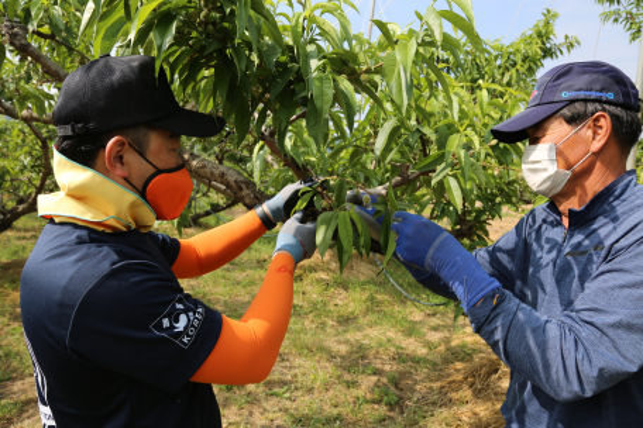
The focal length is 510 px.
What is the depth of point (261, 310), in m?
0.79
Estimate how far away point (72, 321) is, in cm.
63.9
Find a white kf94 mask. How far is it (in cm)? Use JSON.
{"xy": [546, 166], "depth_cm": 84.9}
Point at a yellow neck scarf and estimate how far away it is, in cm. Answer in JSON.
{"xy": [93, 200], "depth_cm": 72.7}
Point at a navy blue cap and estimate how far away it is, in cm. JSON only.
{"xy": [570, 92], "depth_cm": 80.6}
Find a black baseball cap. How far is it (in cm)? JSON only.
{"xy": [126, 100], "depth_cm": 73.0}
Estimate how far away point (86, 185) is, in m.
0.72
